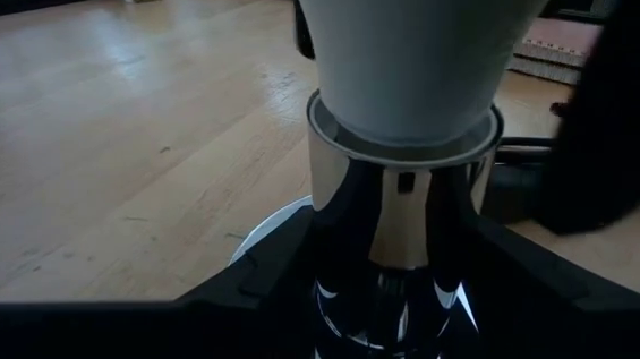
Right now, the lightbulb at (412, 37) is 6.5 cm from the gripper tips.
